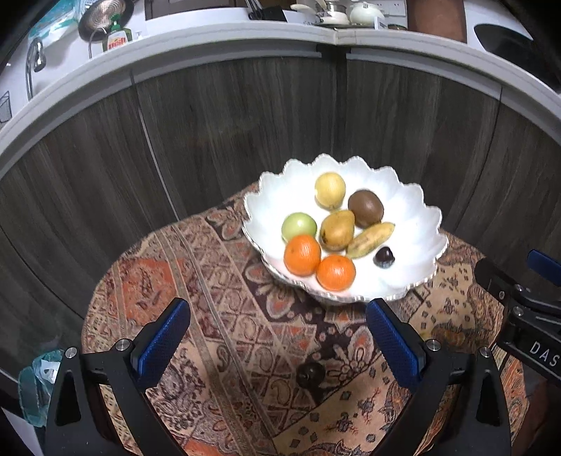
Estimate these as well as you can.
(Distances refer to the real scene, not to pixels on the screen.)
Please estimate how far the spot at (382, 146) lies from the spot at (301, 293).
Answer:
About 0.377m, straight-line.
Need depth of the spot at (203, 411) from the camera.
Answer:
Its depth is about 0.158m.
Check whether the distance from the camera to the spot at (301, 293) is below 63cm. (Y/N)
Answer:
Y
